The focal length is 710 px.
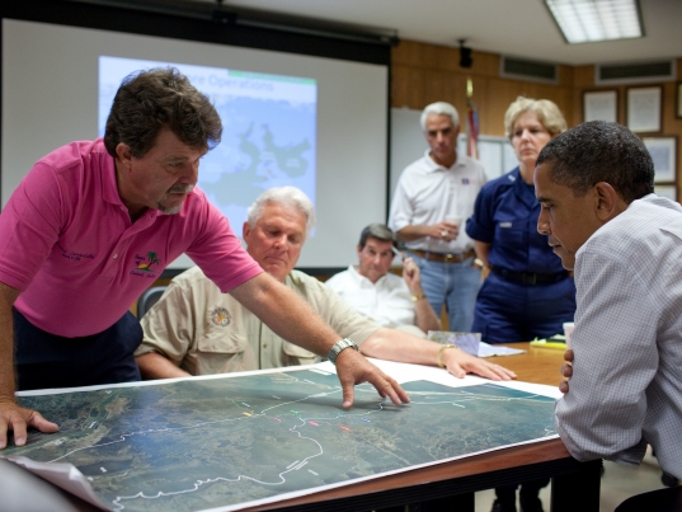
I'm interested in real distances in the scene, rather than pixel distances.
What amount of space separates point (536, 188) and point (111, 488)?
3.17 feet

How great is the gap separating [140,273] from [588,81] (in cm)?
603

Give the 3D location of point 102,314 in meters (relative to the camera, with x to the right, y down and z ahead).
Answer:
(-0.59, 0.14, 1.76)

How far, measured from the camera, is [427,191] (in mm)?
4370

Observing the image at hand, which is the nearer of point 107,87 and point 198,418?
point 198,418

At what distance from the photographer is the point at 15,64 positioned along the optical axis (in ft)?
14.0

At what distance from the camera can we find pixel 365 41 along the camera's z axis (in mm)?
5456

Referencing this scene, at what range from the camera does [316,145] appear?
532cm

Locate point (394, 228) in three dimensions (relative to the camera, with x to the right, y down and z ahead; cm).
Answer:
(33, -17, 439)

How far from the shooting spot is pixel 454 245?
4.20 m

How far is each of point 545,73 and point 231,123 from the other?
10.7ft

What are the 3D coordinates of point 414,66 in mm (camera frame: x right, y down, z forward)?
(611, -1571, 5910)

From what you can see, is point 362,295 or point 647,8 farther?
point 647,8

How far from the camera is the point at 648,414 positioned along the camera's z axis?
1242mm

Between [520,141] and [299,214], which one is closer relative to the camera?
[299,214]

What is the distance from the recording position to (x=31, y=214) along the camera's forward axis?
57.3 inches

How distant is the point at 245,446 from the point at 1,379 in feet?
1.57

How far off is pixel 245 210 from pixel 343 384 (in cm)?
353

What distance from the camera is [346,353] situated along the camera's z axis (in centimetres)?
169

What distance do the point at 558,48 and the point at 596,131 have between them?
5.25 meters

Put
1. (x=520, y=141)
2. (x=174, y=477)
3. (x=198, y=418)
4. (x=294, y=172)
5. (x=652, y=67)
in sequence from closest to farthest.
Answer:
(x=174, y=477), (x=198, y=418), (x=520, y=141), (x=294, y=172), (x=652, y=67)

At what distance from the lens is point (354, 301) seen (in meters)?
3.34

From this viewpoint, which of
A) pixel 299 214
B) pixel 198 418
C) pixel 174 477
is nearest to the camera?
pixel 174 477
